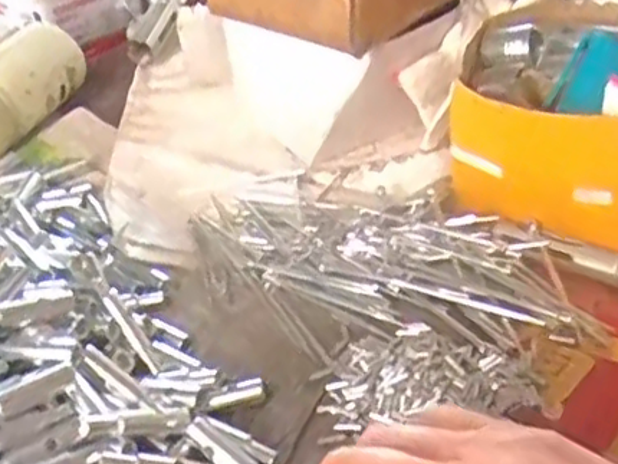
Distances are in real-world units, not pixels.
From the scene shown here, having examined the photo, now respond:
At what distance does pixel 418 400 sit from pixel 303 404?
0.191 feet

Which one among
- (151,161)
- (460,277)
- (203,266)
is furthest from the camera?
(151,161)

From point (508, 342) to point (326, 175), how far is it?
0.672 feet

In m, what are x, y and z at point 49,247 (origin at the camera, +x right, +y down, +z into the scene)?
(-0.149, 0.009, 0.473)

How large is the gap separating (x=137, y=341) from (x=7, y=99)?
11.59 inches

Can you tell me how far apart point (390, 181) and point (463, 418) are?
0.940 feet

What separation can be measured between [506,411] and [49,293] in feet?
0.76

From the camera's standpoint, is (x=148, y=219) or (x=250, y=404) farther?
(x=148, y=219)

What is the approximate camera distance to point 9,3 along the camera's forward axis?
2.574 ft

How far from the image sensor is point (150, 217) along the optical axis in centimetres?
55.8

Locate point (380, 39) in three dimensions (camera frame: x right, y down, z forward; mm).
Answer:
(47, -128, 547)

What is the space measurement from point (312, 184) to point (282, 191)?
26 millimetres

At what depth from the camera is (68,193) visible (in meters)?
0.59

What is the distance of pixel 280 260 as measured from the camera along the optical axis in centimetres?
49.3

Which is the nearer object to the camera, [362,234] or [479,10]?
[362,234]

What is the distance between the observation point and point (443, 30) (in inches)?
22.13

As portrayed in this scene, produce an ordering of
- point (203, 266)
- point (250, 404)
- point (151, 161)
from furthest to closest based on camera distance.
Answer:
1. point (151, 161)
2. point (203, 266)
3. point (250, 404)

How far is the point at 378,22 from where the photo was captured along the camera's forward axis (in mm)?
533

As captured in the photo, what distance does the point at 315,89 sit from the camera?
58.4cm

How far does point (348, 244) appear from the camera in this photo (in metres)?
0.49

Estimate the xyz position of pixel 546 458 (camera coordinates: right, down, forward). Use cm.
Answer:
(7.5, 7.2, 26.5)

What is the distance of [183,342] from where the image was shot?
0.45 m

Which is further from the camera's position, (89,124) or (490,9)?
(89,124)
